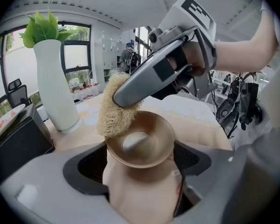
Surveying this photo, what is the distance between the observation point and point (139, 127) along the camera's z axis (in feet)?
0.551

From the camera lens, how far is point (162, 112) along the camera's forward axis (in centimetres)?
25.9

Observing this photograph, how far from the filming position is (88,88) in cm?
188.9

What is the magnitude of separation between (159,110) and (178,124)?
0.301ft

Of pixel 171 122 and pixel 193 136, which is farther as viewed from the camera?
pixel 171 122

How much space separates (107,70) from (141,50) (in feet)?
13.293

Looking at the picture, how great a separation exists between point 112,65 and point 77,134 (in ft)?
8.740

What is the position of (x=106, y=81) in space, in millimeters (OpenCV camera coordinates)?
(-1206, -1056, 2246)

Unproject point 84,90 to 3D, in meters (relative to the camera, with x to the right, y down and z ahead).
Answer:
(-1.683, -0.633, 1.782)

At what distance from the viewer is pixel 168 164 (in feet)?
0.360

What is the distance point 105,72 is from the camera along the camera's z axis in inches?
81.35

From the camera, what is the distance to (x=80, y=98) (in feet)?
5.702

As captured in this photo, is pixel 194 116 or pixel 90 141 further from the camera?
pixel 194 116

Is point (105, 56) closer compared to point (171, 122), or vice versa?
point (171, 122)

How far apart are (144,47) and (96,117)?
683.6cm

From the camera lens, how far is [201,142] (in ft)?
0.472

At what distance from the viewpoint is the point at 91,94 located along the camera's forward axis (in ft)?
6.650
